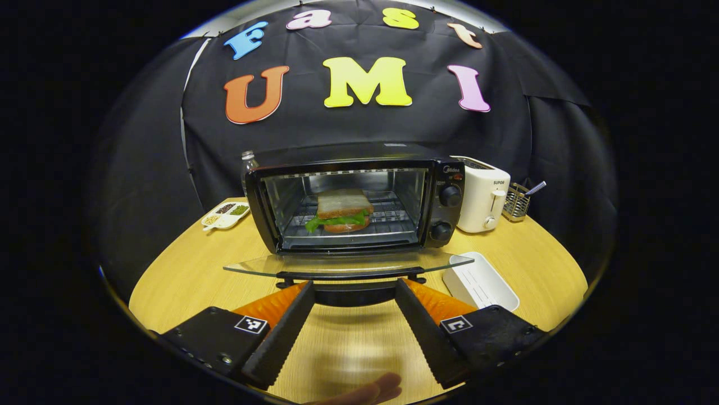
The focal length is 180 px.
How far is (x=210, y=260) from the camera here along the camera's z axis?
28.3 centimetres

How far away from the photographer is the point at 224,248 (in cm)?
32.6

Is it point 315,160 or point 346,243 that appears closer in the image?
point 315,160

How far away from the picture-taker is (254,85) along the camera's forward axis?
19.01 inches

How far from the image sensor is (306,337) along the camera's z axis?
0.546 ft

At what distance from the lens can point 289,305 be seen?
0.320ft

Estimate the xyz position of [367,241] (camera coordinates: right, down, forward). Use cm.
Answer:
(1.7, 6.7, 29.6)

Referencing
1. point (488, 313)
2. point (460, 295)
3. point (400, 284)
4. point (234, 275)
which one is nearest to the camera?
point (488, 313)

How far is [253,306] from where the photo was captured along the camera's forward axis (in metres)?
0.09

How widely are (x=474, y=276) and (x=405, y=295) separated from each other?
17.6cm

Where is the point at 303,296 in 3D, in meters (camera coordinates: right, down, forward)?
(-0.039, 0.075, 0.112)

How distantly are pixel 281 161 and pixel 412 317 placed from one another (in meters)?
0.26

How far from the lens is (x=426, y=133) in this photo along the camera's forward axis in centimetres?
59.1

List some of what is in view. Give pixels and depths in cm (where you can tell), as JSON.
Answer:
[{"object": "small condiment dish", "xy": [226, 215], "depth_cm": 43.5}, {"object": "bottle", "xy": [249, 163], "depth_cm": 33.5}, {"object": "wire rack", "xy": [516, 201]}, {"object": "white rectangular dish", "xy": [480, 280], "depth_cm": 20.1}, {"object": "black electric oven", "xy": [444, 169], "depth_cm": 21.9}, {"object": "sandwich", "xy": [342, 210], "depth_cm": 29.7}]

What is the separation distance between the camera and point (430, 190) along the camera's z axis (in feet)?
0.79

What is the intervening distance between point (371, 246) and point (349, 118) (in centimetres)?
51.9

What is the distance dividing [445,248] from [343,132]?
1.752 feet

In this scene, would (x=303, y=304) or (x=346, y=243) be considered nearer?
(x=303, y=304)
